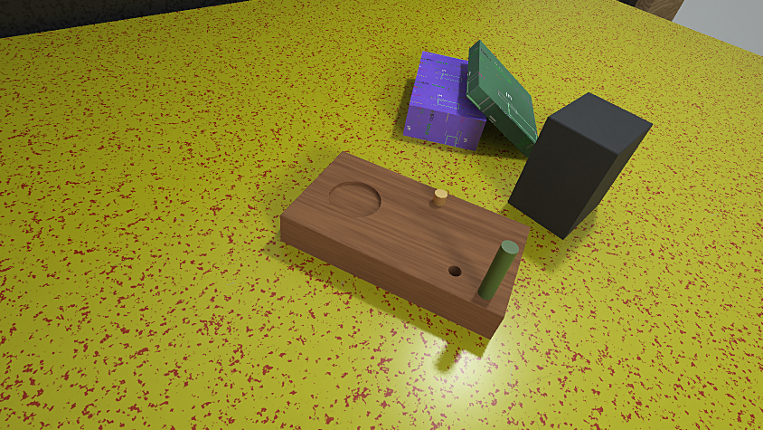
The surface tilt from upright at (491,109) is 0°.
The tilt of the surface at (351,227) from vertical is 90°.
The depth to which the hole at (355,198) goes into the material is 3 mm.
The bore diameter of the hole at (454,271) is 9 mm.
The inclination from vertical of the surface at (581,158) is 0°.
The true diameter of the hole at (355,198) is 41 mm.
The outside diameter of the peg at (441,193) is 10 mm.
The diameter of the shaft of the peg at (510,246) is 11 mm.
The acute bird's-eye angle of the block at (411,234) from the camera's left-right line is 25°.
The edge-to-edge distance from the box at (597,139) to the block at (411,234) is 43 mm.
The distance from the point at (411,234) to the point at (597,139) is 156 mm.
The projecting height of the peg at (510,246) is 47 mm.
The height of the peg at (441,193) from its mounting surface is 9 mm.
